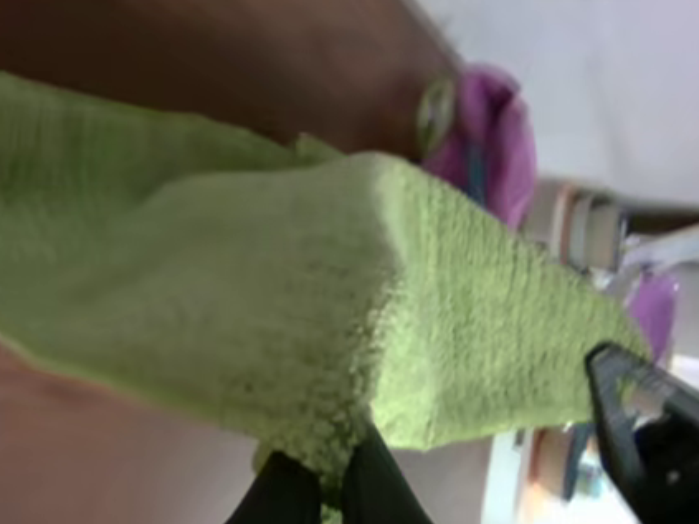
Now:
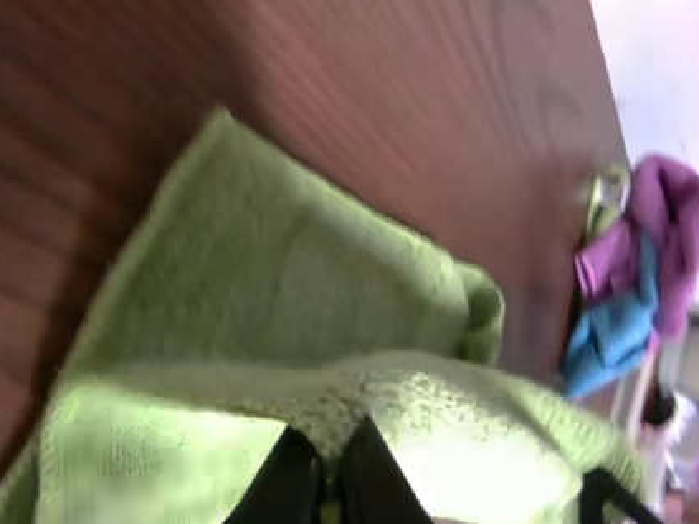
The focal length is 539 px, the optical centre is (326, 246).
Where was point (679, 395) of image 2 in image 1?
[593, 268]
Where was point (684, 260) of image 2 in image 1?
[501, 162]
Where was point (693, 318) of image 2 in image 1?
[595, 199]
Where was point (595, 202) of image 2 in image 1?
[424, 121]
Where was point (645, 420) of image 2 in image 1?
hidden
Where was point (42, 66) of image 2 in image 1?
out of view
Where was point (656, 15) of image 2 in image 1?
out of view
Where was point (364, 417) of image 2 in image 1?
on the gripper
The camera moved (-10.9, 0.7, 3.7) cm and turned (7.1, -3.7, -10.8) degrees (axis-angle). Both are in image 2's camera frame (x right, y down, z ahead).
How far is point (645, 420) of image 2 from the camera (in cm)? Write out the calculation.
Match in image 1: hidden, so can't triangulate
Estimated depth ≈ 119.3 cm
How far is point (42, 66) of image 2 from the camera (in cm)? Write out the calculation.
Match in image 1: out of view, so can't triangulate
Estimated depth ≈ 12.1 cm
